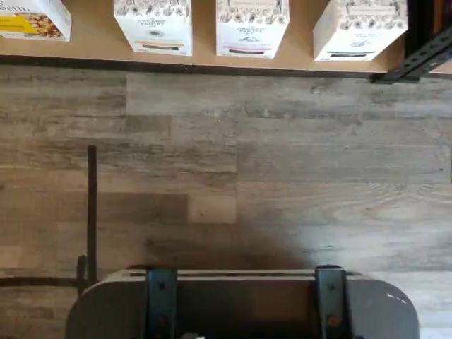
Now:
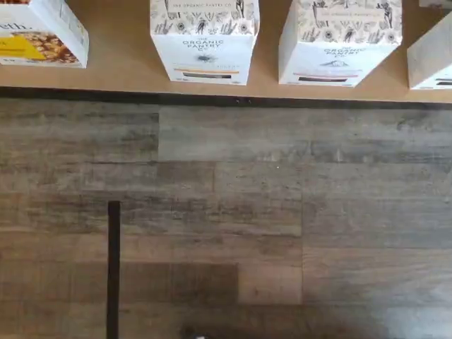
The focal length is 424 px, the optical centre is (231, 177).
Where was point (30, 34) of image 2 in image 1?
[28, 14]
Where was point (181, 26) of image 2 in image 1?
[135, 9]
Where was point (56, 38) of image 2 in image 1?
[47, 18]
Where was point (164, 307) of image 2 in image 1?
[131, 226]
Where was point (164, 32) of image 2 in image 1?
[124, 13]
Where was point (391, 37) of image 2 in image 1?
[281, 19]
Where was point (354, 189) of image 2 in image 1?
[277, 138]
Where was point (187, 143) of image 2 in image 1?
[149, 101]
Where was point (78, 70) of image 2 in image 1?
[63, 43]
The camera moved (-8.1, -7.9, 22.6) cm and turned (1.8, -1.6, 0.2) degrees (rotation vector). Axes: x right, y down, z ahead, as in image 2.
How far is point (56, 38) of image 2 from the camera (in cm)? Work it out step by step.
In image 1: (47, 18)
Lens distortion: small
With the camera's turn undone = (47, 18) rotated by (-1.8, 1.6, -0.2) degrees = (62, 35)
Disparity in x = 62 - 56 = 6 px, too small to triangulate
Estimated depth ≈ 55.2 cm
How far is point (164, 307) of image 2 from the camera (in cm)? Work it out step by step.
In image 1: (131, 226)
Lens distortion: small
With the camera's turn undone = (131, 226) rotated by (-1.8, 1.6, -0.2) degrees = (143, 240)
Disparity in y = 240 - 307 = -67 px
Pixels from centre = 240 - 177 = 63 px
Depth = (focal length * move down - pixels from centre * move ahead) / disparity = (424 * (-7.9) - 63 * 22.6) / (-67) = (-3349.6 - 1423.8) / (-67) = -4773.4 / (-67) = 71.2 cm
